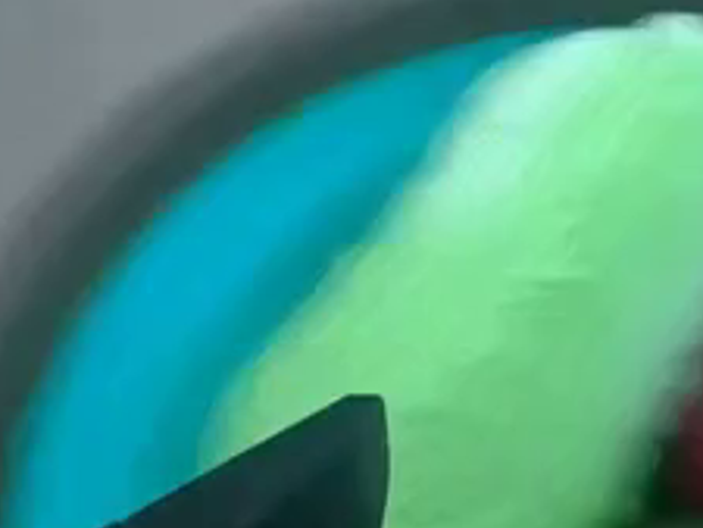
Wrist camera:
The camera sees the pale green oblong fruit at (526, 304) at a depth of 14.7 centimeters.
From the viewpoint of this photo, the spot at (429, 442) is 14.3 centimeters away.
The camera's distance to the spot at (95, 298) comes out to 18.0 centimeters.
